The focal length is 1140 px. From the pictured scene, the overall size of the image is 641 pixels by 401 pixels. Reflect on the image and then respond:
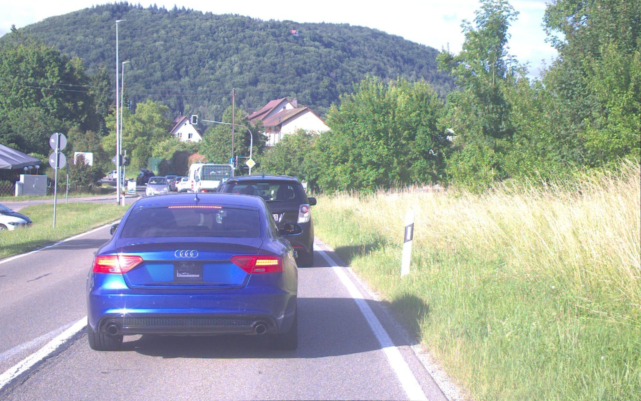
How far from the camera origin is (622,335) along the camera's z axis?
9651mm

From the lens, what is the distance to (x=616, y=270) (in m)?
12.2

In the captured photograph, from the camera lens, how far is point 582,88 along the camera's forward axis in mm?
23643

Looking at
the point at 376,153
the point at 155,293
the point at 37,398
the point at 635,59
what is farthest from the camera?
the point at 376,153

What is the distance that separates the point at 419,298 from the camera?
520 inches

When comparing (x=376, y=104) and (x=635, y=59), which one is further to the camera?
(x=376, y=104)

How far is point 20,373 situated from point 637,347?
4.73 metres

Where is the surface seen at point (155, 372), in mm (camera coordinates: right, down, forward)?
(-1291, 1382, 9034)

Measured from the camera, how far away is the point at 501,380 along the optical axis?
819 centimetres

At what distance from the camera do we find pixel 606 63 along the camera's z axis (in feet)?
70.4

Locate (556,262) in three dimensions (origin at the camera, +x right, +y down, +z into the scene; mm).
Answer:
(2964, 819, 14273)

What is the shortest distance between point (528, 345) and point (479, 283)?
15.9ft

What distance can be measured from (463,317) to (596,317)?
1.27 meters

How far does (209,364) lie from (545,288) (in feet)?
16.6

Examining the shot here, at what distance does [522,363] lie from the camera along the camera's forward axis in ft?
28.5

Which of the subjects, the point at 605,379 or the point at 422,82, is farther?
the point at 422,82

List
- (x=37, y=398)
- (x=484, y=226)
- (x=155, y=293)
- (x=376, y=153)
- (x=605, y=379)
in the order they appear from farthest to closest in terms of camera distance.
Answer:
1. (x=376, y=153)
2. (x=484, y=226)
3. (x=155, y=293)
4. (x=37, y=398)
5. (x=605, y=379)

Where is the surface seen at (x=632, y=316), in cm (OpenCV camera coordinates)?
(294, 112, 1071)

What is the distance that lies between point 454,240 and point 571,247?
6650 millimetres

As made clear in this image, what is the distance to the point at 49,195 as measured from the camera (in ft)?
260

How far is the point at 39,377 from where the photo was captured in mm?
8716

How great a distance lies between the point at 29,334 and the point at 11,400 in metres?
3.43

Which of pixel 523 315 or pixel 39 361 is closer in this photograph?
pixel 39 361
